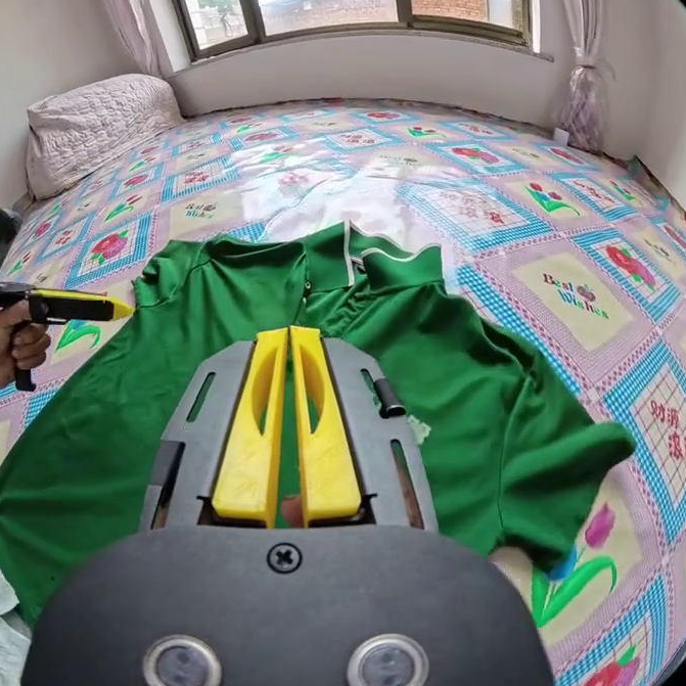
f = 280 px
[request] pixel (332,303) or pixel (72,140) nearer to camera
[reply] pixel (332,303)
[request] Relative to pixel (509,449), how far back does pixel (76,379) sit?
[reply] 60 millimeters
[request] Between pixel (219,155) and pixel (250,128), what's closest to the camera?
[reply] pixel (219,155)
[request] Give me the direct distance from pixel (332,303) to pixel (250,128).
[reply] 1216 millimeters
[request] Quick check: how far is pixel (509,449) from pixel (219,155)?
[reply] 1172 millimeters
[request] From this vantage point, how far off is pixel (225,153)?
[reply] 862 millimeters
